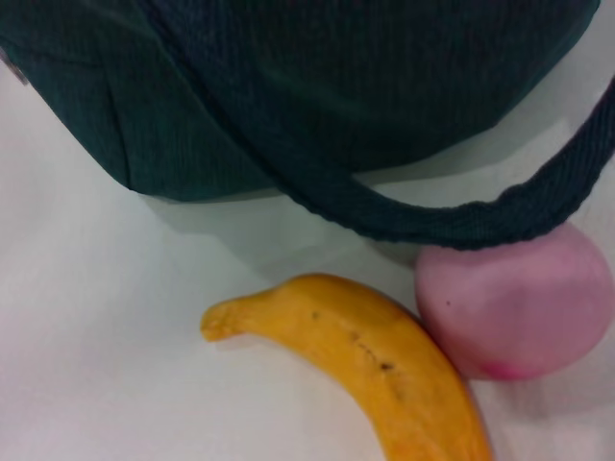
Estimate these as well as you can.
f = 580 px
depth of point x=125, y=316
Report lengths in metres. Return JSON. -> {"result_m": 0.239}
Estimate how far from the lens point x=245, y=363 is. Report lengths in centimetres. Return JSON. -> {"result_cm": 22.0}
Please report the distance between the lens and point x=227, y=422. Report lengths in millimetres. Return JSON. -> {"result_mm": 215}
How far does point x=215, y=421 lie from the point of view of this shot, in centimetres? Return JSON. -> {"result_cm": 21.7}
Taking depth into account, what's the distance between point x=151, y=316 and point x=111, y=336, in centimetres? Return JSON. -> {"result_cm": 1.8}
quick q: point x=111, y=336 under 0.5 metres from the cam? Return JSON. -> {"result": true}
